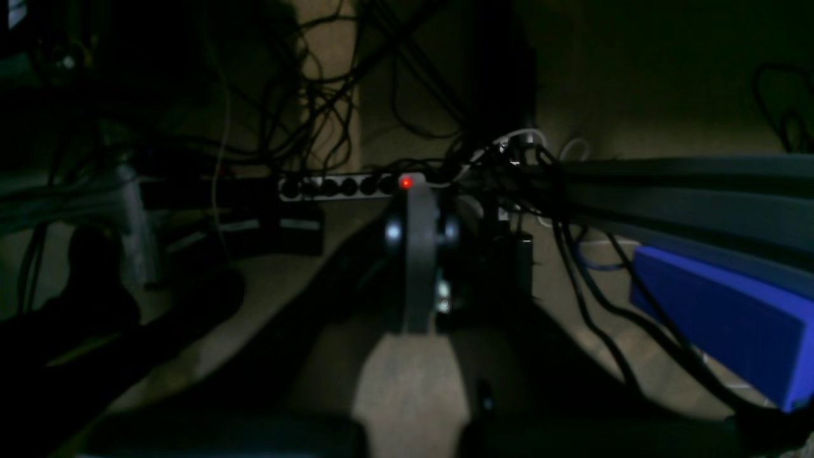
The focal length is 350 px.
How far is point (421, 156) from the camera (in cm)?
77.9
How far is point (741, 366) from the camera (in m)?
0.153
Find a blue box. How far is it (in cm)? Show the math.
Pixel: (718, 318)
Endpoints: (703, 350), (755, 278)
Span in pixels = √((755 - 703)² + (350 - 278)²) = 89 px
Actual span ≈ 4.2 cm
Distance from the camera = focal length × actual span / span in pixels = 350 × 4.2 / 89 = 16.5 cm
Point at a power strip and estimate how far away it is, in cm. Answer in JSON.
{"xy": [343, 186], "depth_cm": 70.2}
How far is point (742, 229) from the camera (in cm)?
16.9
